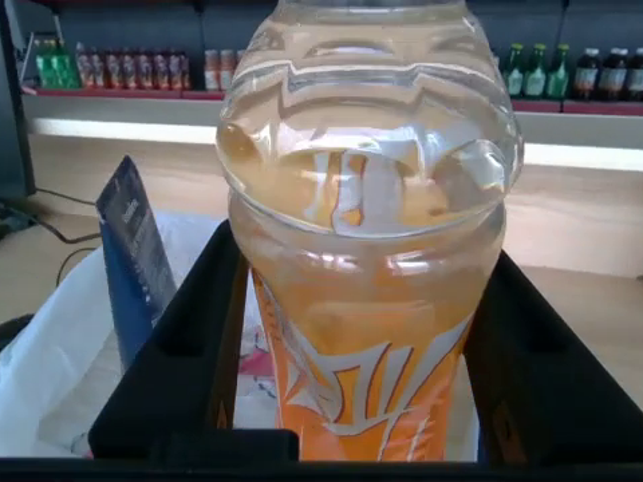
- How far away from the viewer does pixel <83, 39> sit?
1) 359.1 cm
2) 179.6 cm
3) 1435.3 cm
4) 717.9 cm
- 2) 179.6 cm
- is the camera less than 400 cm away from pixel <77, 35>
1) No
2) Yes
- 2) Yes
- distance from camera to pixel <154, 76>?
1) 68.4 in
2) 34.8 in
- 1) 68.4 in
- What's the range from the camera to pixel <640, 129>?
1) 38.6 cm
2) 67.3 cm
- 1) 38.6 cm
